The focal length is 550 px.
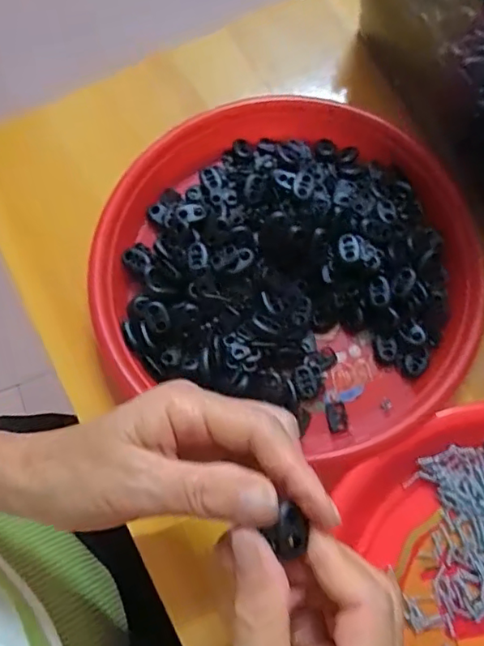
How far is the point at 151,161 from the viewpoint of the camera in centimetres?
36.6

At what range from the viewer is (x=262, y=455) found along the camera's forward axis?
0.22m

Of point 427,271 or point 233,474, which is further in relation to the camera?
point 427,271

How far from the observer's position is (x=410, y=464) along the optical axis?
1.033 feet

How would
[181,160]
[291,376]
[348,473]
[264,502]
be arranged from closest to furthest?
[264,502] < [348,473] < [291,376] < [181,160]

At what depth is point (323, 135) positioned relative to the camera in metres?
0.39

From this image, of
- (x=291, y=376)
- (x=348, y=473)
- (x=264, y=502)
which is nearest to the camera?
(x=264, y=502)

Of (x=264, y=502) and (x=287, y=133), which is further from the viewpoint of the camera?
(x=287, y=133)

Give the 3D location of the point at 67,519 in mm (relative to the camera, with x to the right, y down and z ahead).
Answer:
(-73, 82, 234)

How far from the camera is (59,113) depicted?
40.4 cm

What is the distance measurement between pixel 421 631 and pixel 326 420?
0.12m

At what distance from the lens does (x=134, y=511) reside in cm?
22.0

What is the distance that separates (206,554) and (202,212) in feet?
0.70

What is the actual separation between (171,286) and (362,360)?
128 mm

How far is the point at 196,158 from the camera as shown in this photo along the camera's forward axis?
38.4 cm

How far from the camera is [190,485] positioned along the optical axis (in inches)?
8.44

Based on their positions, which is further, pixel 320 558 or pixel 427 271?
pixel 427 271

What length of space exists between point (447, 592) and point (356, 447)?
0.10m

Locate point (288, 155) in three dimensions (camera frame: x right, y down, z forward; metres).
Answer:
(0.031, -0.112, 0.363)

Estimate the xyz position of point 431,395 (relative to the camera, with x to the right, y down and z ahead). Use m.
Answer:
(0.110, 0.042, 0.313)

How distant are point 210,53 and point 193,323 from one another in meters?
0.23

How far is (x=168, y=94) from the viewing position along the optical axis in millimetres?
427
